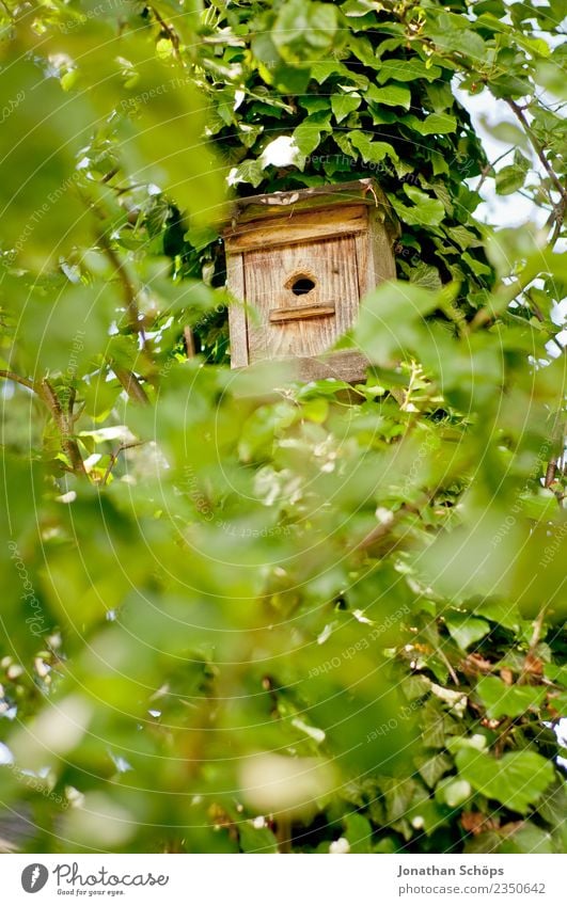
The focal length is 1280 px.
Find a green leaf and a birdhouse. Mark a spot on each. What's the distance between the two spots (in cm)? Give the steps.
Green leaf: pixel (507, 777), depth: about 125.4 cm
Birdhouse: pixel (306, 273), depth: about 202.1 cm
Offset in the image plane: about 62.9 cm
Depth offset = 202.1 - 125.4 = 76.7 cm
Straight-line distance = sqrt(offset in the image plane^2 + depth offset^2) = sqrt(62.9^2 + 76.7^2) = 99.2 cm
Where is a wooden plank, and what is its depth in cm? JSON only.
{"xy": [310, 199], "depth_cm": 199.7}
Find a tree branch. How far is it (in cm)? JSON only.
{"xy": [62, 426], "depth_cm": 137.9}
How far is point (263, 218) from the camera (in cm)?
203.0
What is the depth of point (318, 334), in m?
1.989
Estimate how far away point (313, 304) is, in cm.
198.5
